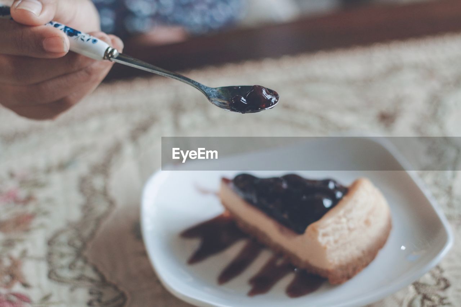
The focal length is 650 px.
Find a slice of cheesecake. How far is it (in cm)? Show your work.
Position in the image: (312, 221)
Endpoints: (219, 195), (385, 240)
Apparent span = √((385 - 219)² + (240 - 195)²) = 172 px
Real span ≈ 10.0 cm
Distance from the camera = focal length × real span / apparent span = 650 × 10.0 / 172 = 37.8 cm
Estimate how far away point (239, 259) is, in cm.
38.6
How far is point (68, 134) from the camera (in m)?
0.524
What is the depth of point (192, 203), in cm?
43.1
